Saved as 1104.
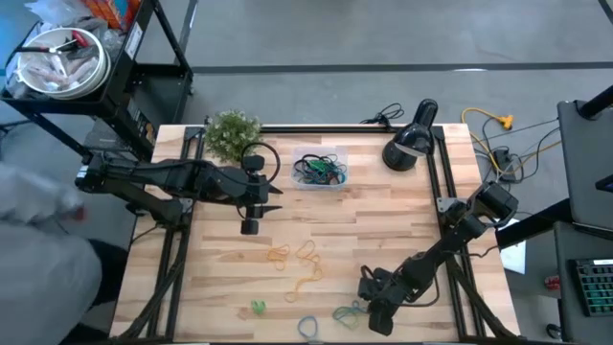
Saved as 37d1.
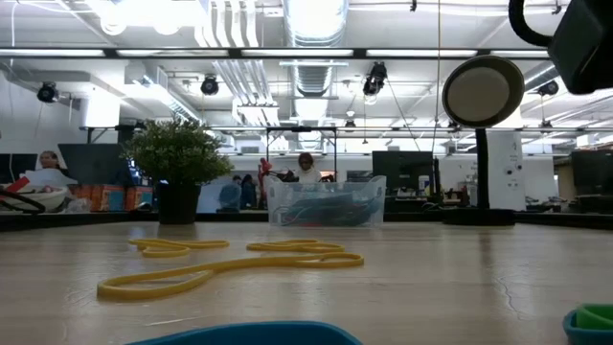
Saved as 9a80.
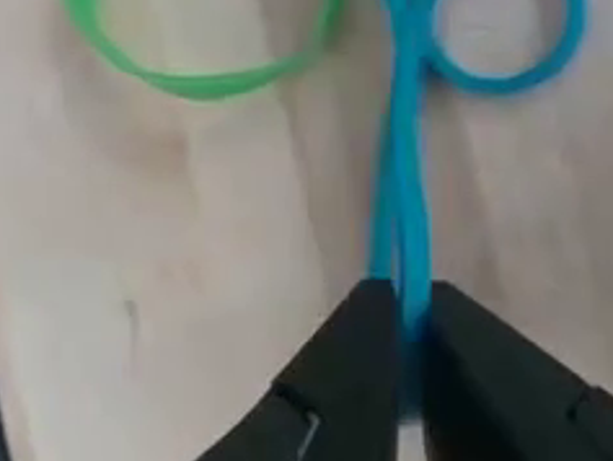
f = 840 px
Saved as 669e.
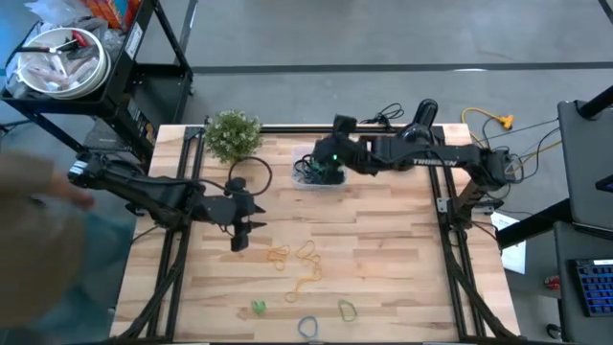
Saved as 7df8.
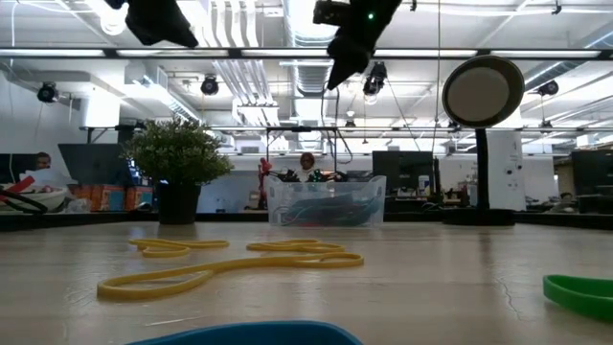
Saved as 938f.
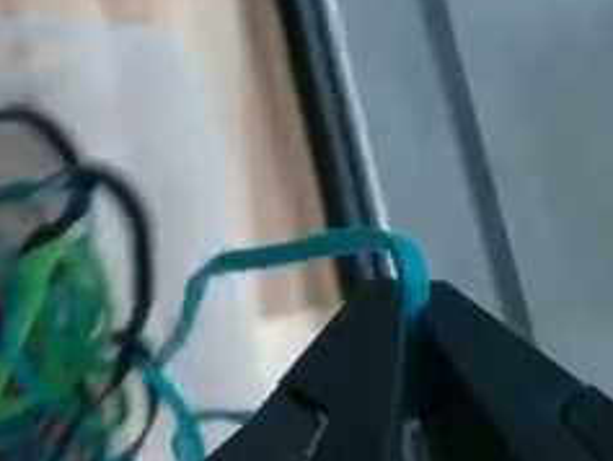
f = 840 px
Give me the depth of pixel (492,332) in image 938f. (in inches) Measured from the camera, pixel (492,332) in image 938f is 3.5 inches away.
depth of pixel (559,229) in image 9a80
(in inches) Relative to the camera, pixel (559,229) in image 9a80 sits at a depth of 4.2 inches.
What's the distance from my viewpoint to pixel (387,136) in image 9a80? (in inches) The estimated depth of pixel (387,136) in image 9a80 from the camera is 4.5 inches.
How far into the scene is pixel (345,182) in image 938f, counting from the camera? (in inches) Pixel (345,182) in image 938f lies at roughly 16.3 inches from the camera.
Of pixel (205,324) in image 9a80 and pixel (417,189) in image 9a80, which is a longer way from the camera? For pixel (205,324) in image 9a80 versus pixel (417,189) in image 9a80, the deeper object is pixel (205,324) in image 9a80.
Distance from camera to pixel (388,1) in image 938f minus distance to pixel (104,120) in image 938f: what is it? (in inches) With pixel (104,120) in image 938f set to zero depth, pixel (388,1) in image 938f sits at 55.7 inches.
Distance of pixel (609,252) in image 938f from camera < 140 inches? yes
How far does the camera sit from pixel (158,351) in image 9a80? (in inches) Judging by eye, pixel (158,351) in image 9a80 is 5.5 inches from the camera.
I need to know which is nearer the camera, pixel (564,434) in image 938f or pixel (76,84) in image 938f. For pixel (564,434) in image 938f versus pixel (76,84) in image 938f, closer to the camera is pixel (564,434) in image 938f.
